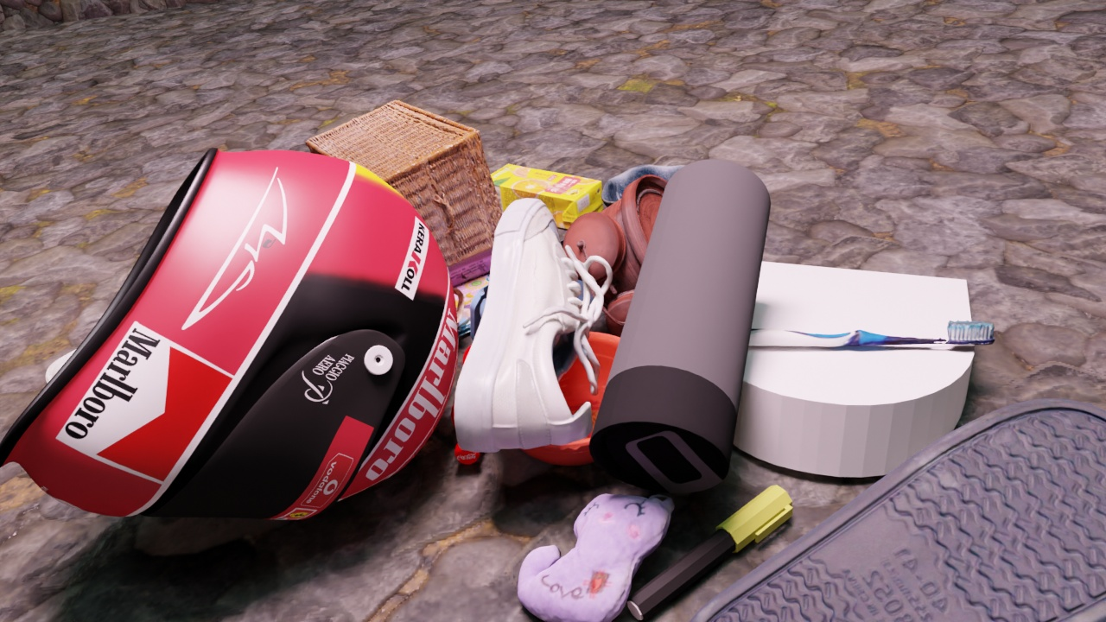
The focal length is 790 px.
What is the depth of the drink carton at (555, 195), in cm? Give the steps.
Edge pixels: (494, 185), (602, 205)
True size across the line of sight ≈ 12.4 cm
Size in the image = √((602 − 494)² + (205 − 185)²) = 110 px
Distance from the camera = focal length × true size / size in the image = 790 × 12.4 / 110 = 89.1 cm
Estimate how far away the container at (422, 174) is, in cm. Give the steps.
Edge pixels: (340, 124), (490, 248)
True size across the line of sight ≈ 19.3 cm
Size in the image = √((490 − 340)² + (248 − 124)²) = 195 px
Distance from the camera = focal length × true size / size in the image = 790 × 19.3 / 195 = 78.2 cm
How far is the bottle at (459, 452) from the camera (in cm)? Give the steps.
Edge pixels: (463, 353), (475, 463)
True size across the line of sight ≈ 8.5 cm
Size in the image = √((475 − 463)² + (463 − 353)²) = 111 px
Distance from the camera = focal length × true size / size in the image = 790 × 8.5 / 111 = 60.5 cm
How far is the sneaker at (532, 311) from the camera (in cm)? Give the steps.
Edge pixels: (537, 199), (503, 450)
True size across the line of sight ≈ 18.3 cm
Size in the image = √((537 − 503)² + (450 − 199)²) = 253 px
Distance from the camera = focal length × true size / size in the image = 790 × 18.3 / 253 = 57.1 cm
